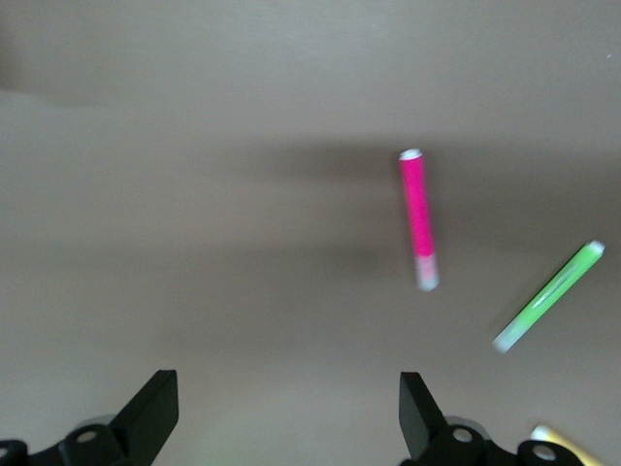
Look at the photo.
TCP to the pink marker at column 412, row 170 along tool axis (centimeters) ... 16.1
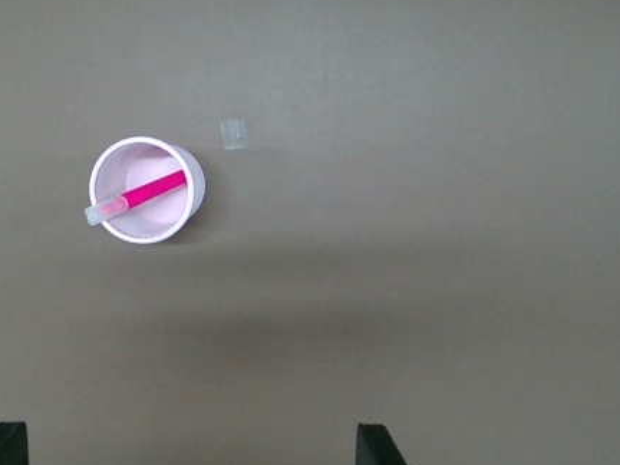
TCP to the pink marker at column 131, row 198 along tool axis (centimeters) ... 32.7
